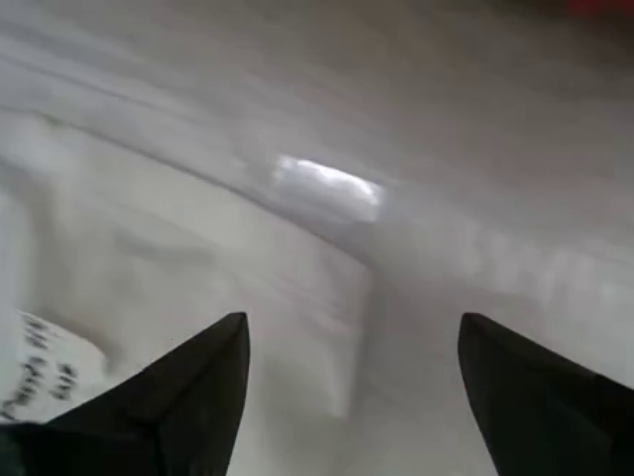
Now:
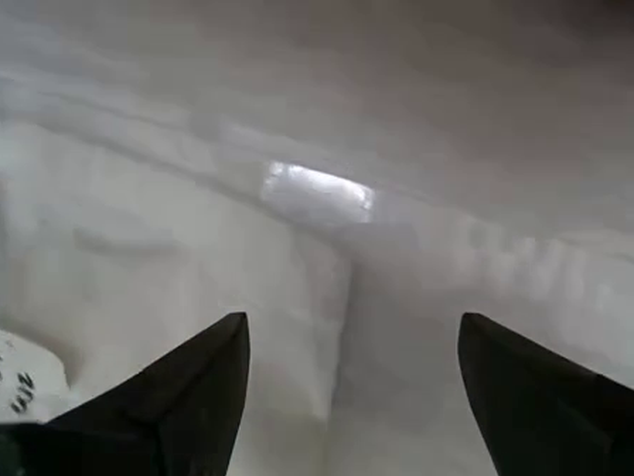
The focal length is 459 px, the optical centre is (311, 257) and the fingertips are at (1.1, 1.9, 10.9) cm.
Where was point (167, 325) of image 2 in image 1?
[196, 322]
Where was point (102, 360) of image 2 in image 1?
[136, 353]
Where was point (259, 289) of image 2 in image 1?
[280, 291]
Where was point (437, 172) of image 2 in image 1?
[446, 178]
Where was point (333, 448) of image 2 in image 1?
[348, 446]
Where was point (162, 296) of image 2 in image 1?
[192, 296]
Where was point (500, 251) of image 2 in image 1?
[503, 255]
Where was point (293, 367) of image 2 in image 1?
[310, 366]
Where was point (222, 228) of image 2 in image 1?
[248, 232]
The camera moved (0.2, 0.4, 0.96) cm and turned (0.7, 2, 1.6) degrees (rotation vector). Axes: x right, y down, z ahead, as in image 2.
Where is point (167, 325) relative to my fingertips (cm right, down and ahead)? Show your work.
In image 1: (196, 322)
Lens distortion: small
Corrected for the turn = (196, 322) rotated by (-0.7, -2, -1.6) degrees = (181, 332)
Parallax in x = 181 - 167 = 14 px
Pixels from centre = 181 - 311 = -130 px
Depth = (focal length · move right - pixels from centre · move ahead) / parallax = (459 · 0.2 - (-130) · 0.96) / 14 = (91.8 - (-124.8)) / 14 = 216.6 / 14 = 15.5 cm
Right of the camera = (x - centre x) · depth / focal length = (167 - 311) · 15.5 / 459 = -4.9 cm
Down from the camera = (y - centre y) · depth / focal length = (325 - 257) · 15.5 / 459 = 2.3 cm
Offset = (right, down, depth) - fingertips = (-4.9, 2.3, 15.5) - (1.1, 1.9, 10.9) = (-6.0, 0.4, 4.6) cm
Between the fingers? no
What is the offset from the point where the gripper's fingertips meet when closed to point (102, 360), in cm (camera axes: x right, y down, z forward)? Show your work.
In image 1: (136, 353)
Lens distortion: small
Corrected for the turn = (136, 353) rotated by (-0.7, -2, -1.6) degrees = (120, 365)
Parallax in x = 120 - 102 = 18 px
Pixels from centre = 120 - 311 = -191 px
Depth = (focal length · move right - pixels from centre · move ahead) / parallax = (459 · 0.2 - (-191) · 0.96) / 18 = (91.8 - (-183.36)) / 18 = 275.16 / 18 = 15.3 cm
Right of the camera = (x - centre x) · depth / focal length = (102 - 311) · 15.3 / 459 = -7.0 cm
Down from the camera = (y - centre y) · depth / focal length = (360 - 257) · 15.3 / 459 = 3.4 cm
Offset = (right, down, depth) - fingertips = (-7.0, 3.4, 15.3) - (1.1, 1.9, 10.9) = (-8.1, 1.5, 4.4) cm
Between the fingers? no
